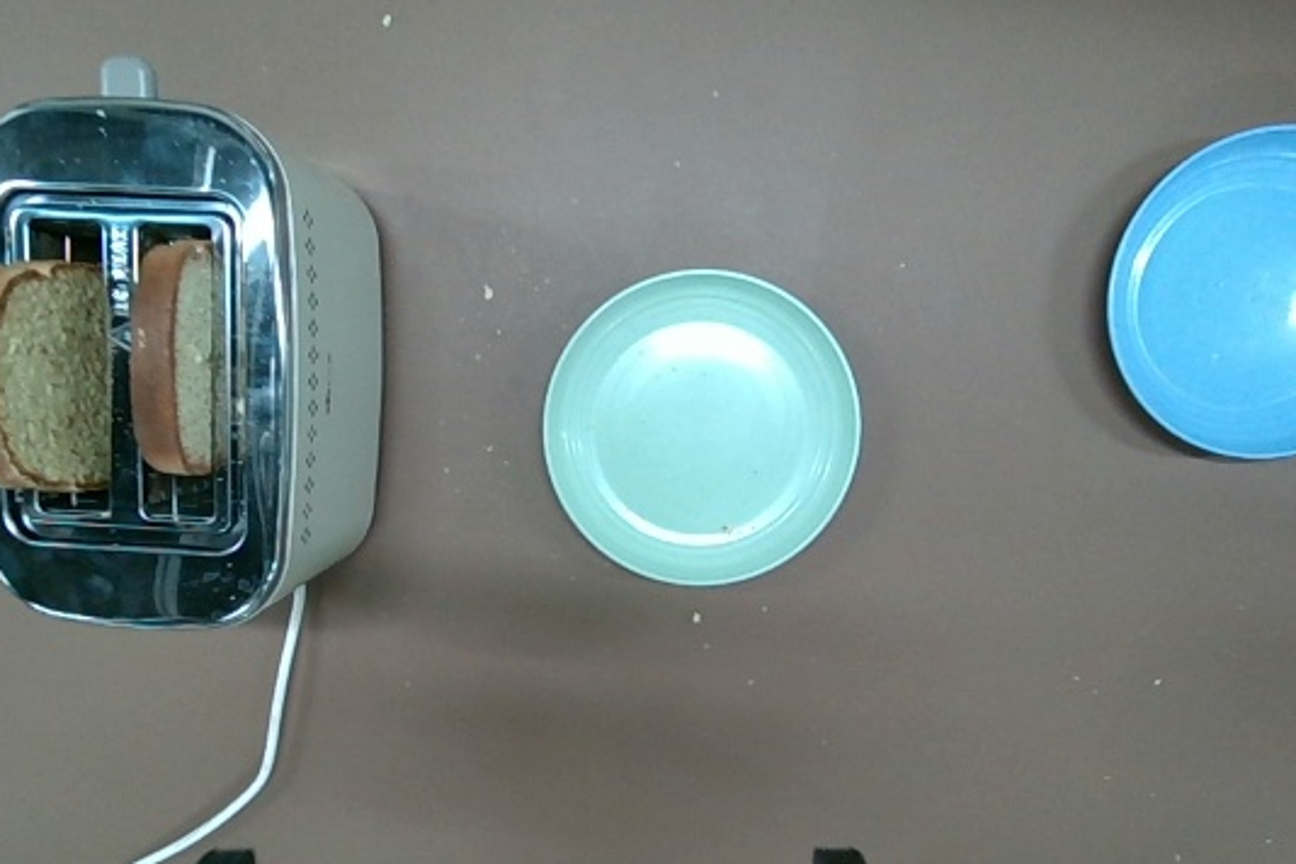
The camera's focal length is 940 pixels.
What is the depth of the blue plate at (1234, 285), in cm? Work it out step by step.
Real span ~ 19.4 cm
Edges: (1237, 137), (1237, 455)
Span in pixels = 455 - 137 = 318 px
Depth = focal length * real span / span in pixels = 940 * 19.4 / 318 = 57.3 cm
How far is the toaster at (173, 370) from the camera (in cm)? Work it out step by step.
Real span ~ 24.3 cm
Edges: (173, 103), (173, 624)
Span in pixels = 624 - 103 = 521 px
Depth = focal length * real span / span in pixels = 940 * 24.3 / 521 = 43.8 cm
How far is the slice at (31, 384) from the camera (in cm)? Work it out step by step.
Real span ~ 9.9 cm
Edges: (31, 263), (31, 486)
Span in pixels = 486 - 263 = 223 px
Depth = focal length * real span / span in pixels = 940 * 9.9 / 223 = 41.7 cm
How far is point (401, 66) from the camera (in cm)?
58.6
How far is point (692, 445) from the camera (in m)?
0.608
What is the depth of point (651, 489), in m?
0.613
